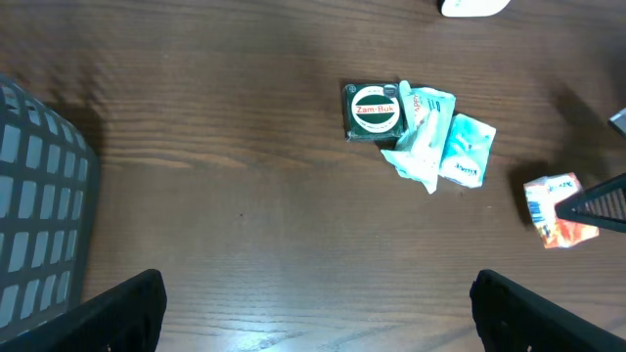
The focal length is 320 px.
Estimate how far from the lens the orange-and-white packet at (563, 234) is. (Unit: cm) approx. 34.6 centimeters
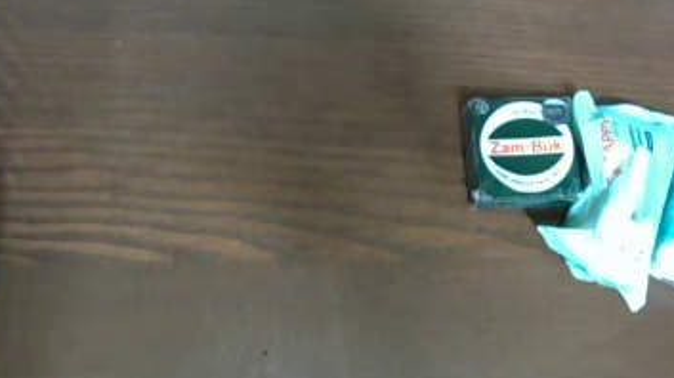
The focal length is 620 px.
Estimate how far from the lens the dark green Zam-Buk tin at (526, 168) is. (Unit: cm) approx. 36.0 centimeters
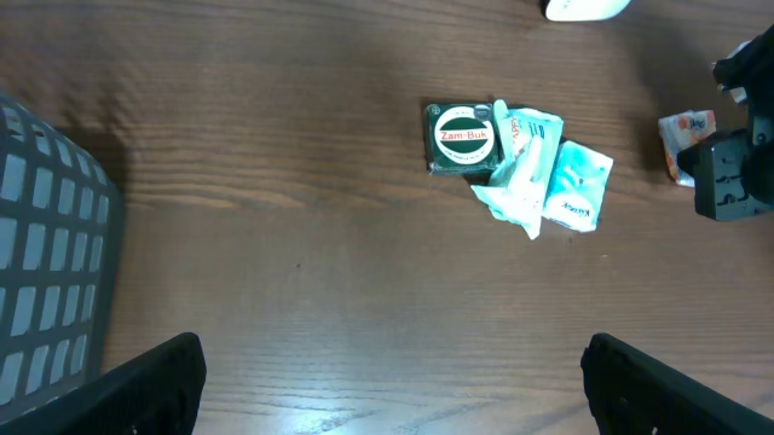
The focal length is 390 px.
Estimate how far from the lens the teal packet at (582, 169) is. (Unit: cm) approx. 36.3 centimeters
